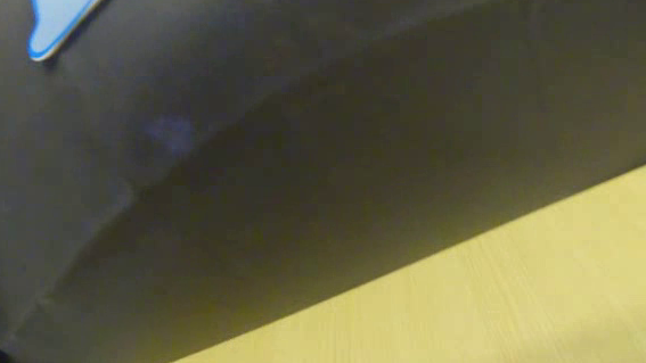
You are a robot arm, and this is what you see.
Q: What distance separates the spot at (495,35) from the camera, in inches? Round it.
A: 8 in
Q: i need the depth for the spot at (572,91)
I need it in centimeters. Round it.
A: 23 cm
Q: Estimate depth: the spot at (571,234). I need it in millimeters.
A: 224 mm
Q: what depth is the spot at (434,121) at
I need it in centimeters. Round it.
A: 25 cm
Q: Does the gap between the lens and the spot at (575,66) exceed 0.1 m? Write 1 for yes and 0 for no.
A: 1
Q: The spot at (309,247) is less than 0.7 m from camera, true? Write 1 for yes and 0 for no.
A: 1
